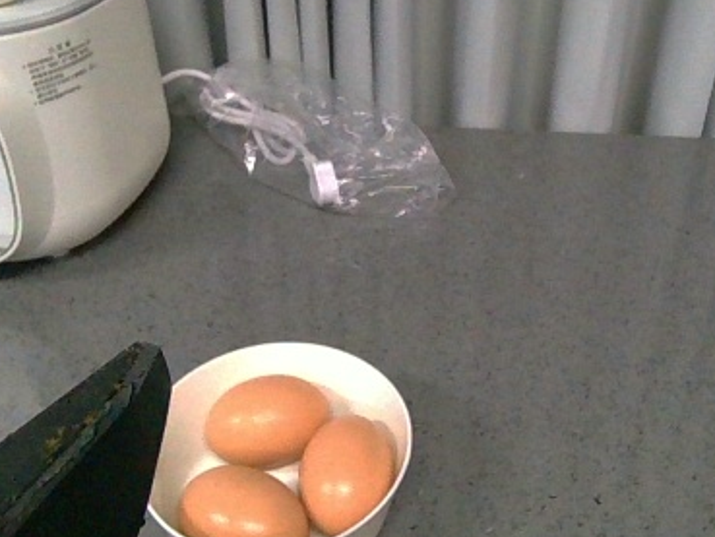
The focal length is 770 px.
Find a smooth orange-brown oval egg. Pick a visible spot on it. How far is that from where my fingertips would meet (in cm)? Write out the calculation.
Where the fingertips would meet: pixel (464, 368), depth ≈ 10.0 cm
Smooth orange-brown oval egg: pixel (241, 510), depth ≈ 30.9 cm
Forward = object depth − fingertip depth = 30.9 − 10.0 = 20.9 cm
Right of the fingertips ≈ -7.3 cm
Down from the fingertips ≈ 10.4 cm
Total distance = √(forward² + right² + down²) = √(20.9² + (-7.3)² + 10.4²) = 24.5 cm
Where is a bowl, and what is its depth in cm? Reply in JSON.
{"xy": [353, 384], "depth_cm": 37.9}
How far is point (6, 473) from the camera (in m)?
0.073
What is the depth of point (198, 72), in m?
0.711
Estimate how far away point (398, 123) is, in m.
0.625
